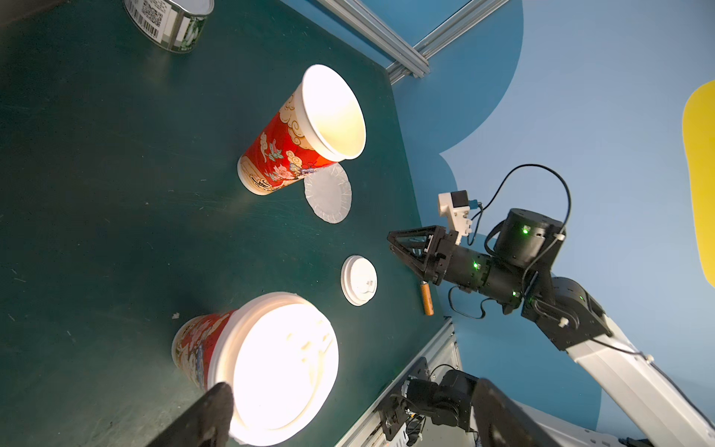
finger alignment to the grey can = left 7.8 in, up 6.4 in
sideways move to the white lid @ (358, 275) = right 0.4 in
the white lid @ (358, 275) ahead of fingertips along the gripper's axis = 13.0 in
forward TCP travel left to the grey can = 11.1 in
